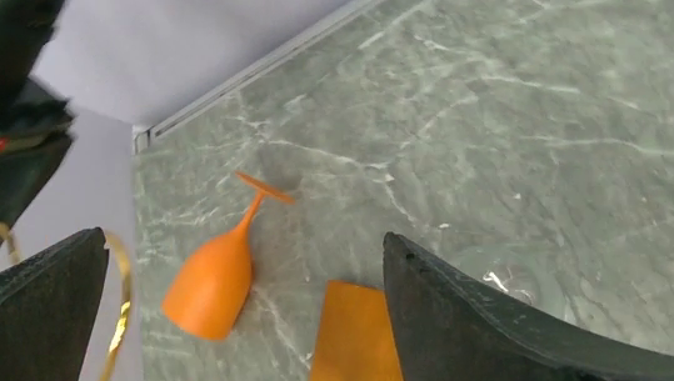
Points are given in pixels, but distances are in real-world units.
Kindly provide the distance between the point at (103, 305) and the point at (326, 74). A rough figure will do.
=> 0.40 m
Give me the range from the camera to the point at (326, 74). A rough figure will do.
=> 0.62 m
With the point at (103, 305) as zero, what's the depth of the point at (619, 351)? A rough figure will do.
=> -0.58 m
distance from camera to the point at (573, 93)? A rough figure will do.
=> 0.47 m
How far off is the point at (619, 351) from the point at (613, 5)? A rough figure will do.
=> 0.47 m
